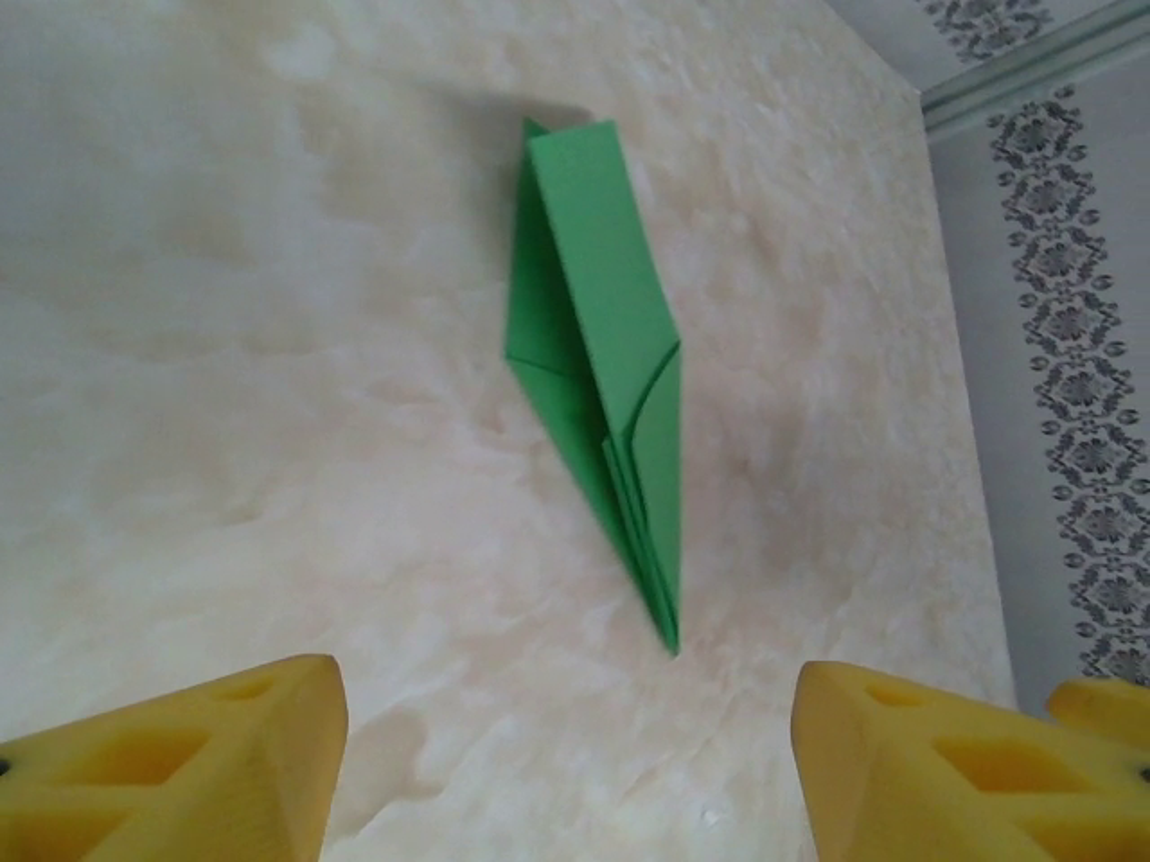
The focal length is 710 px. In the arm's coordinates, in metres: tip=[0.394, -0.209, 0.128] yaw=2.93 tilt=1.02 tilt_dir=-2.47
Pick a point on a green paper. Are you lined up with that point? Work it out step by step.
Green paper: pixel (593, 340)
Going straight down, the gripper lands at: (235, 663)
Error right in the picture ≈ 0.089 m
Error up in the picture ≈ 0.101 m
Picture right, in the arm's axes = (cos(yaw), sin(yaw)) = (cos(2.93), sin(2.93)) = (-0.978, 0.210)
Picture up, in the arm's axes = (-sin(yaw), cos(yaw)) = (-0.210, -0.978)
Move = error right * picture right + error up * picture up = 0.089 * (-0.978, 0.210) + 0.101 * (-0.210, -0.978) = (-0.108, -0.080) m
New position = tip + move = (0.394, -0.209) + (-0.108, -0.080) = (0.286, -0.289) m
Length of the move = sqrt((-0.108)^2 + (-0.080)^2) = 0.134 m
Lined up (within 0.02 m)? 0.134 >= 0.02, so no
